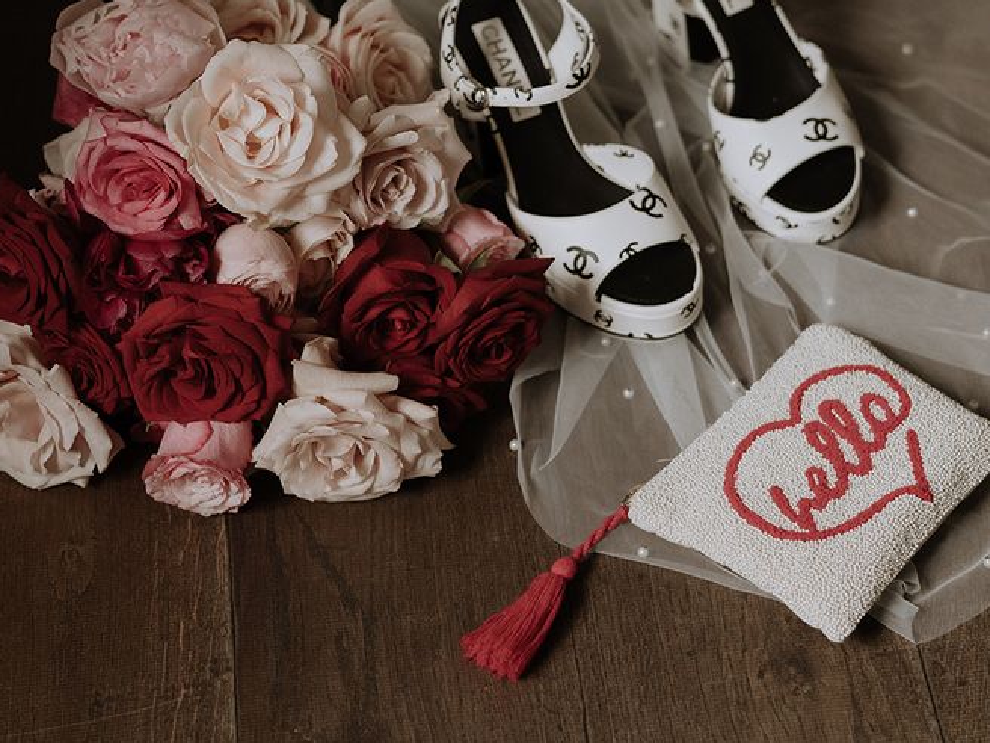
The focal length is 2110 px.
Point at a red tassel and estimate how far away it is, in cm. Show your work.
Pixel: (530, 612)
Endpoints: (480, 668), (625, 505)
Apparent size = √((625 − 480)² + (668 − 505)²) = 218 px
Real size ≈ 10.7 cm
Distance from the camera = focal length × real size ÷ apparent size = 2110 × 10.7 ÷ 218 = 103.6 cm
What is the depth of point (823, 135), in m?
1.170
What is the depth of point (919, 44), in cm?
128.7
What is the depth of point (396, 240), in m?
1.075
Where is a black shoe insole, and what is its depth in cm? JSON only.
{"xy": [758, 55], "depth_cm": 121.6}
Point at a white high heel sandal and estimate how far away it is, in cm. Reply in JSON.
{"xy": [755, 58], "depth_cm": 121.6}
